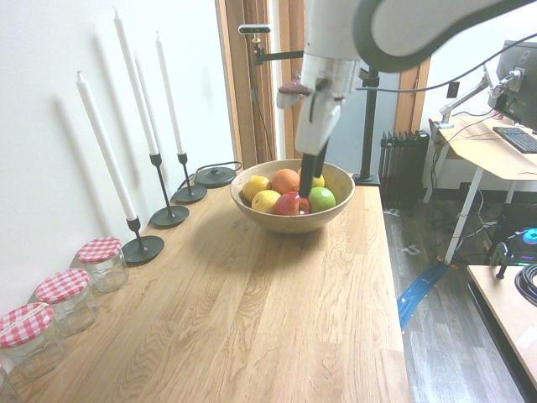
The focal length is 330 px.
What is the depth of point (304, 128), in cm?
46.5
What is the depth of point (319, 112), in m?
0.453
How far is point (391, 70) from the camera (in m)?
0.391
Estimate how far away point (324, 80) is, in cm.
47.9
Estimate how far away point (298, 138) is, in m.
0.473
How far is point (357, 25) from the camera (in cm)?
37.7
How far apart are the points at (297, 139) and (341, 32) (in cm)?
15.4
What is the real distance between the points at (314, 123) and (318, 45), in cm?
11.2
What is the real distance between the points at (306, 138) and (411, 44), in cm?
17.0
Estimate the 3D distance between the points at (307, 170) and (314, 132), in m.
0.090
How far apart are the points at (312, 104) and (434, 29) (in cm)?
15.7
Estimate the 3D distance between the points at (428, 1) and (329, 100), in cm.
16.5
